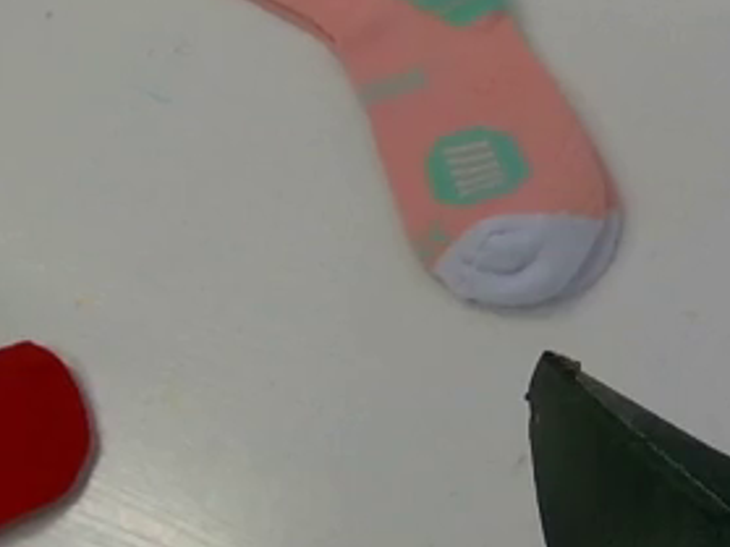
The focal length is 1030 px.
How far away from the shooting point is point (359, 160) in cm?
50.7

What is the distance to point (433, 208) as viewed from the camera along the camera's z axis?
47.3 centimetres

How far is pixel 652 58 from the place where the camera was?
1.705ft

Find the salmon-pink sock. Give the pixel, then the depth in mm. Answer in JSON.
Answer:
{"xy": [362, 27], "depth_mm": 525}

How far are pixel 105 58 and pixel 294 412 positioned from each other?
226mm

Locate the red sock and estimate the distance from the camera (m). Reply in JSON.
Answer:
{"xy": [1, 441], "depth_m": 0.449}

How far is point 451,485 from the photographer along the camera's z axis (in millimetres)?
437

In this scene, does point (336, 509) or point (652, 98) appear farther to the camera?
point (652, 98)

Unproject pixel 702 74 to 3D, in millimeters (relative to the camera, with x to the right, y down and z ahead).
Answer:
(163, -97, 514)

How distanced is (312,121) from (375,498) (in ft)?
0.629

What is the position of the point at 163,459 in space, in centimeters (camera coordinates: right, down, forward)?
(-8.9, 8.2, 44.8)

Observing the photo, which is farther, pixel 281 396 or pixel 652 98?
pixel 652 98

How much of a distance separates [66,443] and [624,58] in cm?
32.6

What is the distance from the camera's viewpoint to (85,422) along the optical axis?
17.84 inches

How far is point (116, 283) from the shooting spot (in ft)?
1.596

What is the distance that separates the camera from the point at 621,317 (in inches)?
18.25

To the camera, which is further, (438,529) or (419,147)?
(419,147)

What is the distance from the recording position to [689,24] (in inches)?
20.74

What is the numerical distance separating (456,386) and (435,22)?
0.184 meters
